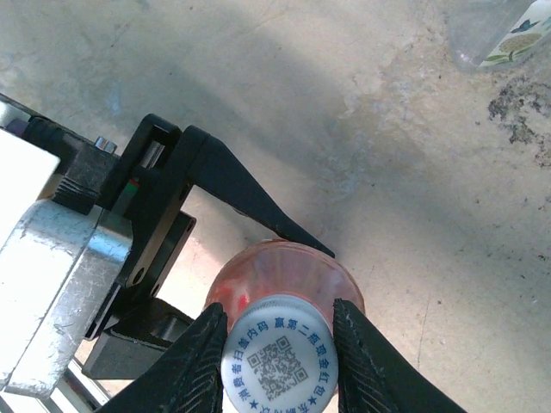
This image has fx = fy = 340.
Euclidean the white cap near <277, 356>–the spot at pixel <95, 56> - 34.0 centimeters
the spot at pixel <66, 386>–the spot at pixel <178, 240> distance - 20.3 centimeters
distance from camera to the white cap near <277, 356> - 8.6 centimeters
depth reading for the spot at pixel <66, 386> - 27.8 centimeters
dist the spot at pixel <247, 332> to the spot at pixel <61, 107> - 32.2 centimeters
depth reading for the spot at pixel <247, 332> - 8.7 centimeters
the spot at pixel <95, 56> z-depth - 31.7 centimeters
